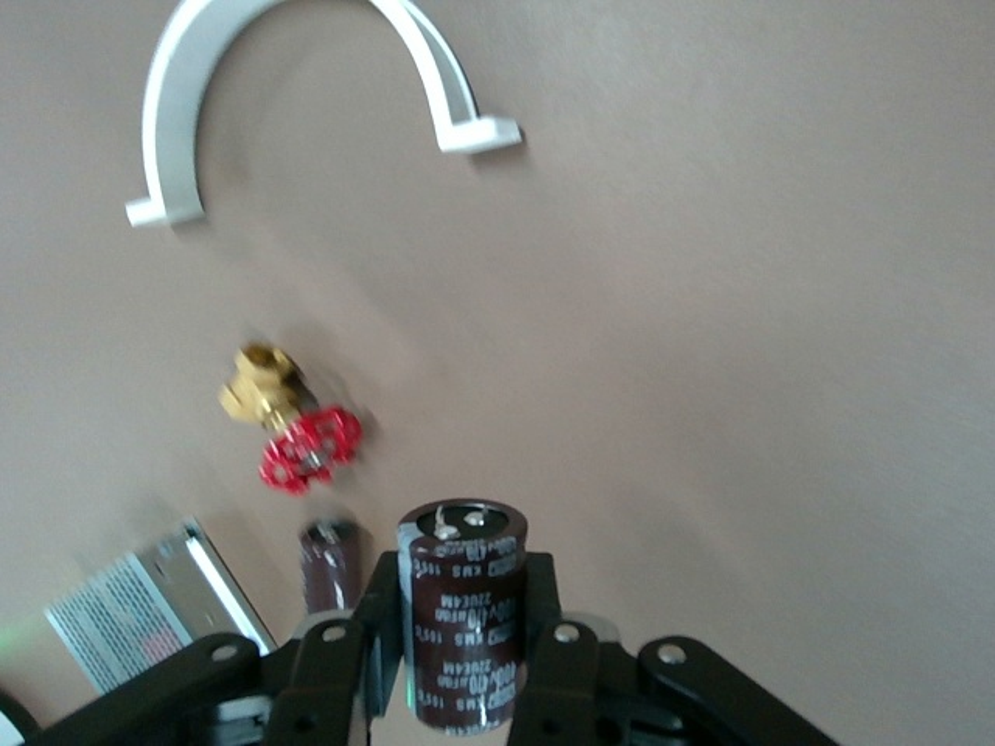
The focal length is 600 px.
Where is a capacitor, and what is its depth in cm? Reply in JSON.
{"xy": [330, 543], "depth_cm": 31.3}
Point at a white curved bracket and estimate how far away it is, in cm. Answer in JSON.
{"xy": [202, 30], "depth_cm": 26.6}
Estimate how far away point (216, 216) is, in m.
0.307
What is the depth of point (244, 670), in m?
0.107
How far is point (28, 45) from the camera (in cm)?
31.9
